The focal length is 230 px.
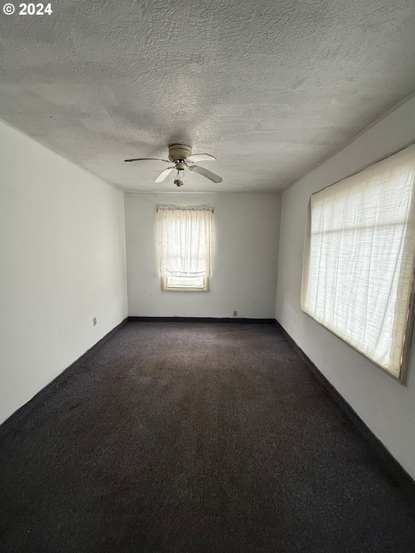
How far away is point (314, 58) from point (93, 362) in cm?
343

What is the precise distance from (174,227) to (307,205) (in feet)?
7.33

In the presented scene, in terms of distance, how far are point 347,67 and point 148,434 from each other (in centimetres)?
268

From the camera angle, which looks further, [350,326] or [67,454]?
[350,326]

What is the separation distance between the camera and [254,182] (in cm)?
341

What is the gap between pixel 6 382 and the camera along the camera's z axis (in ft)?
5.84

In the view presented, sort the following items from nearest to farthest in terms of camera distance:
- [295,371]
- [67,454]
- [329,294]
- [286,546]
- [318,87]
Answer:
[286,546], [318,87], [67,454], [329,294], [295,371]

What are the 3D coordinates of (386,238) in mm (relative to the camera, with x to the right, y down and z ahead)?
(1248, -267, 1592)

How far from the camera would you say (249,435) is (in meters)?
1.79

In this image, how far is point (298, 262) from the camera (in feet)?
10.5

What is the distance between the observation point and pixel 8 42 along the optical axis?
1050mm

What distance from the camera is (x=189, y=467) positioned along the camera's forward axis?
151 cm

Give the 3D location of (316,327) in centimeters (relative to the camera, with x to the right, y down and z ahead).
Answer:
(125, 59, 261)

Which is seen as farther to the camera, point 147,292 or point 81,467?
point 147,292

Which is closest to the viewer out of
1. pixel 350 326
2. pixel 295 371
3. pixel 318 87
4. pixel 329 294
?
pixel 318 87

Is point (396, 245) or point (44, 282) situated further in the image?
point (44, 282)

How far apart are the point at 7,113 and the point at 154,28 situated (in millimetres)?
1355

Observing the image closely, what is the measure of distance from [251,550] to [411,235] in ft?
6.23

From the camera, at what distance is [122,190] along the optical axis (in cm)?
394

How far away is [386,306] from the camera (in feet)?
5.17

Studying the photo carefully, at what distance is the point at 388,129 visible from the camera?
1582 mm

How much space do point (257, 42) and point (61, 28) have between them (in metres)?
0.87

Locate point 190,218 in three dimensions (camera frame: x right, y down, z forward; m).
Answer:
(-0.31, -1.05, 4.08)
